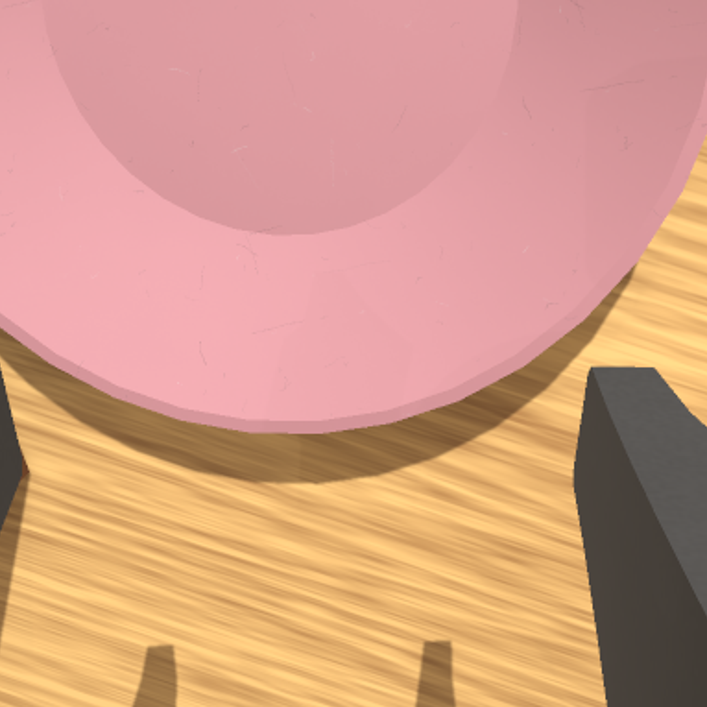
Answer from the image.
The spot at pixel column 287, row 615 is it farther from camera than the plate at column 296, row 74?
yes
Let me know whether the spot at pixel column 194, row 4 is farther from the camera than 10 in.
no
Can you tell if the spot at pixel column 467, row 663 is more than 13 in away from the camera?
no
